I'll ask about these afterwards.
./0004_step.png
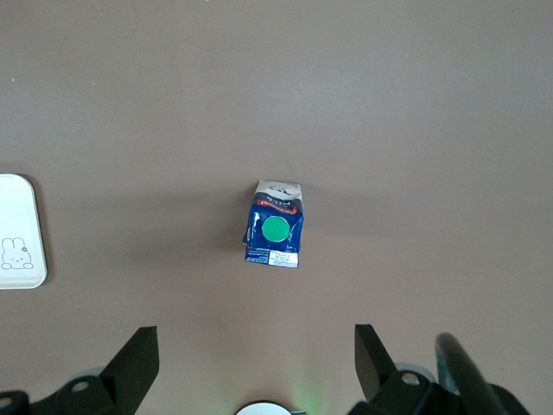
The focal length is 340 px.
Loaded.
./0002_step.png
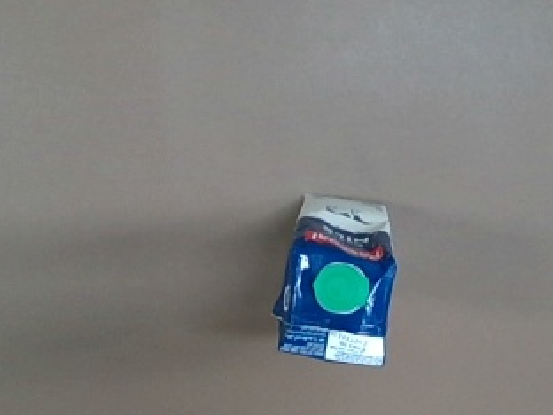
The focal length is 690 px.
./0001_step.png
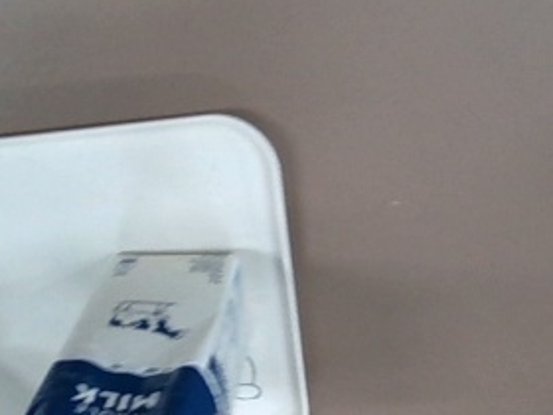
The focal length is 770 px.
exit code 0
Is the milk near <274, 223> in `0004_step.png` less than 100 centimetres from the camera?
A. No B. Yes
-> B.
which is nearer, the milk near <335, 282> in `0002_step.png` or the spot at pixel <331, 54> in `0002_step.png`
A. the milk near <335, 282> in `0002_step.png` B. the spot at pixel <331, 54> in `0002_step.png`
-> A.
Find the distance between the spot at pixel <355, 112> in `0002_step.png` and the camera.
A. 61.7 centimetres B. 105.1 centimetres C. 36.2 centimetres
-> A.
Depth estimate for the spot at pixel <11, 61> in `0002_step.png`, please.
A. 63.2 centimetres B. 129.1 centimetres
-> A.
